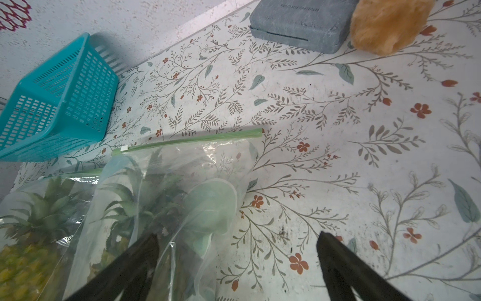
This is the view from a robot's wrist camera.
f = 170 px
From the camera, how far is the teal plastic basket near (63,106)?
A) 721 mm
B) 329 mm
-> B)
